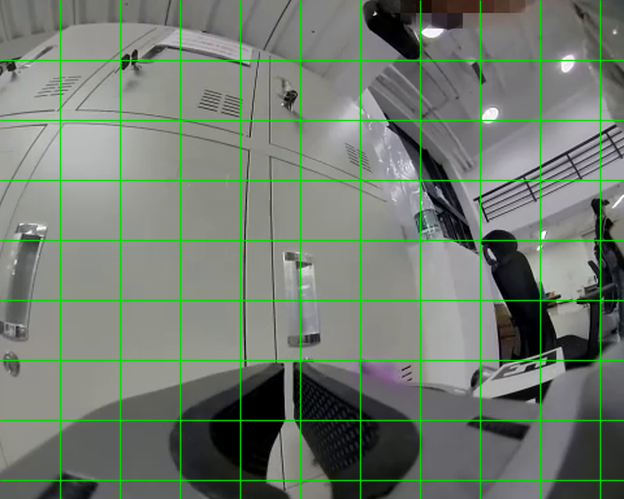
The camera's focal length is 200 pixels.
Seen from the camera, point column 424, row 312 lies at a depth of 37.1 centimetres.
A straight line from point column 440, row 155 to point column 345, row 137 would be 538.0 centimetres long.
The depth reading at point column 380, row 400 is 6.0 centimetres.
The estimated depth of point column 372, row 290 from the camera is 29.2 centimetres.
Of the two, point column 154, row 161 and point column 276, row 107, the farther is point column 276, row 107.
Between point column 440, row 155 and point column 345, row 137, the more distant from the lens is point column 440, row 155.
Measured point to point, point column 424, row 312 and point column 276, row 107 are 49.8 centimetres apart.
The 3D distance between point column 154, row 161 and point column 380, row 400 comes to 27.9 centimetres.
